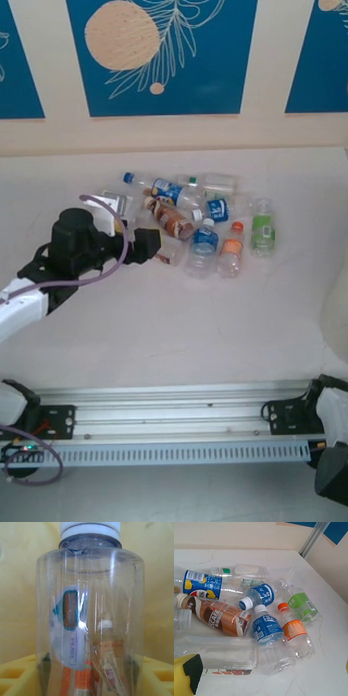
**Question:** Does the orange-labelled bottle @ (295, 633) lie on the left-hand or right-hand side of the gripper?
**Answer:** right

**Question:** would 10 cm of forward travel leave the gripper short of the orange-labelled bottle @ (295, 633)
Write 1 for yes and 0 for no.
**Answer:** 1

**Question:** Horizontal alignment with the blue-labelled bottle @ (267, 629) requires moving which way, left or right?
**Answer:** left

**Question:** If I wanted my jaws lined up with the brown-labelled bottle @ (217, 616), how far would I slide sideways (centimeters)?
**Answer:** 11.0 cm to the left

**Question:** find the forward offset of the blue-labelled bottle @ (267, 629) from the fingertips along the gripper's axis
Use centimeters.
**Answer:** 18.9 cm

